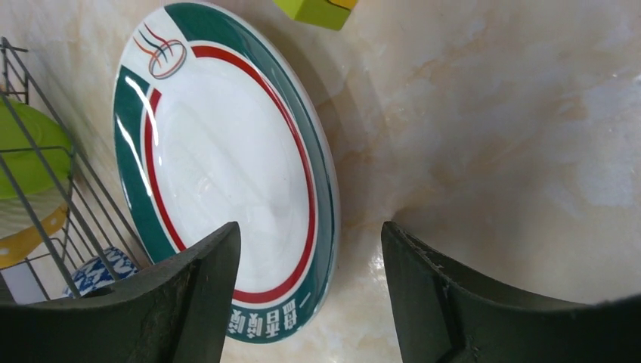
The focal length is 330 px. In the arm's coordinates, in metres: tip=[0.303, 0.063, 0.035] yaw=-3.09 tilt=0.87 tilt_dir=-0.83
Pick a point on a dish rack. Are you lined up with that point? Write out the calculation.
Dish rack: pixel (45, 162)
Where the gripper would land if it went straight down: (318, 225)
Error right in the image: about -0.290 m
Error up in the image: about 0.002 m
Image right, in the arm's axes = (cos(yaw), sin(yaw)) = (cos(-3.09), sin(-3.09)) = (-0.999, -0.052)
Image up, in the arm's axes = (-sin(yaw), cos(yaw)) = (0.052, -0.999)
Move = error right * image right + error up * image up = -0.290 * (-0.999, -0.052) + 0.002 * (0.052, -0.999) = (0.290, 0.013) m
New position = tip + move = (0.303, 0.063) + (0.290, 0.013) = (0.593, 0.076) m
Length of the move = sqrt(0.290^2 + 0.013^2) = 0.290 m
Lined up (within 0.02 m)? 0.290 >= 0.02, so no
